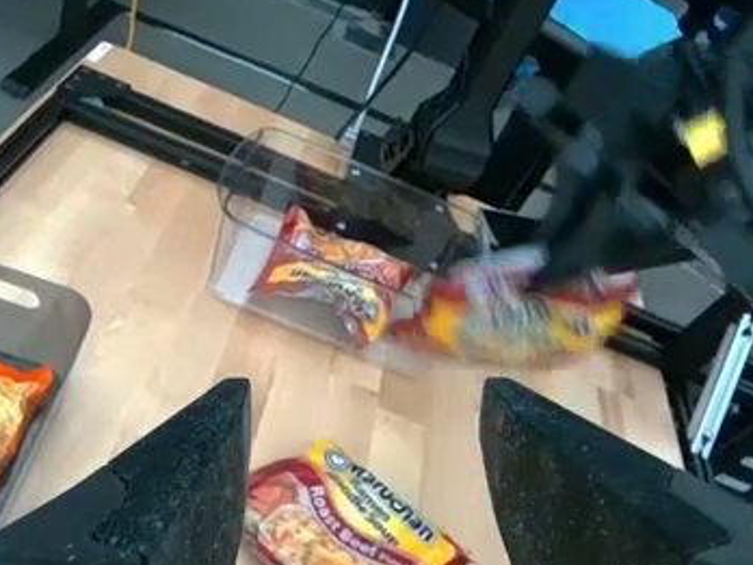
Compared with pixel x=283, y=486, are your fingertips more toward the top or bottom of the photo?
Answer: Top
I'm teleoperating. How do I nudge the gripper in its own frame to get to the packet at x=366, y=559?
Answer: Right 3.3 centimetres, down 27.1 centimetres, forward 27.1 centimetres
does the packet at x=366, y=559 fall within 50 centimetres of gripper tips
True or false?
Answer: True
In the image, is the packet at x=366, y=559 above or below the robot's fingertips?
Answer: Below
